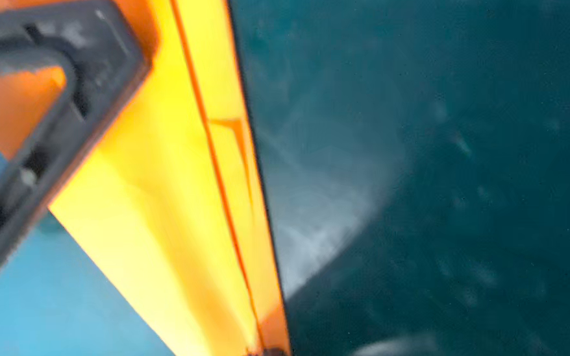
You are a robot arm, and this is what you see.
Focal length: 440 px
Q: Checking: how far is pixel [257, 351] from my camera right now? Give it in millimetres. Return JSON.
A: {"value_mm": 99}
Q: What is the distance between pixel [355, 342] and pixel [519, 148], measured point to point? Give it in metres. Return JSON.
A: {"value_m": 0.046}
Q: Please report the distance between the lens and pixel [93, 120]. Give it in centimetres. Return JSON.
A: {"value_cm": 8.1}
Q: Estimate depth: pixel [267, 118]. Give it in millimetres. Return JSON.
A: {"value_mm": 82}
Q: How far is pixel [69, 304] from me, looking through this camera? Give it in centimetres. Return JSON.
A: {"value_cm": 14.0}
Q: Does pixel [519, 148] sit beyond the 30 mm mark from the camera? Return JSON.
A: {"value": true}
